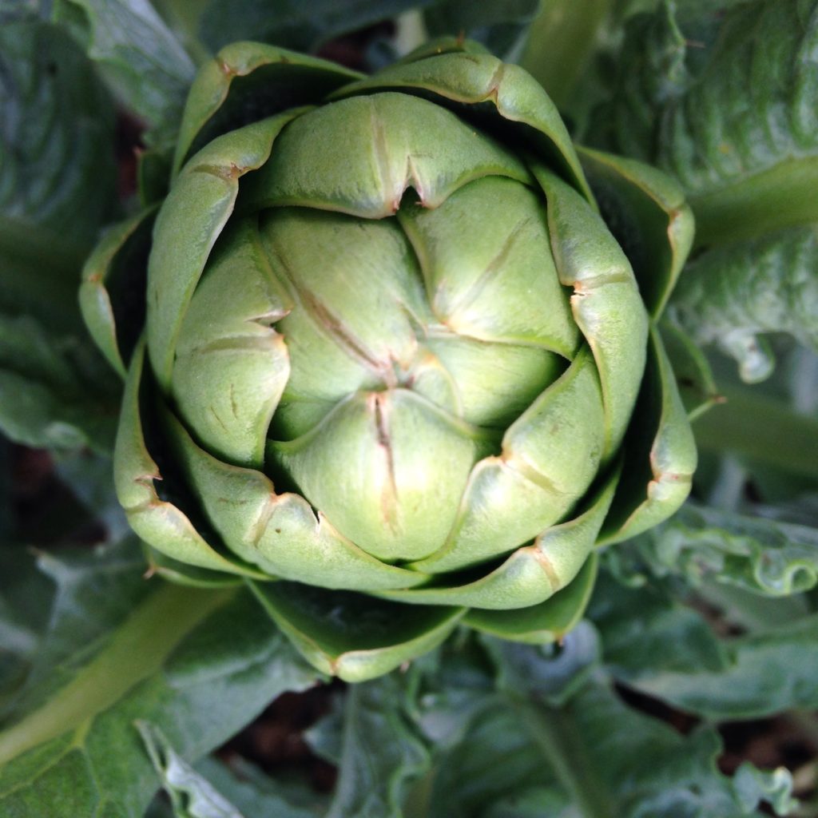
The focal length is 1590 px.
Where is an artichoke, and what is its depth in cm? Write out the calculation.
Location: (390, 350)
Edge pixels: (268, 45), (503, 635)
Apparent size = √((503 - 268)² + (635 - 45)²) = 635 px
Real size ≈ 10.0 cm
Depth = focal length × real size / apparent size = 1590 × 10.0 / 635 = 25.0 cm
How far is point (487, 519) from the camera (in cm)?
24.6
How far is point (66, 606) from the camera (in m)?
0.308
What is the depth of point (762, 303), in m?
0.291
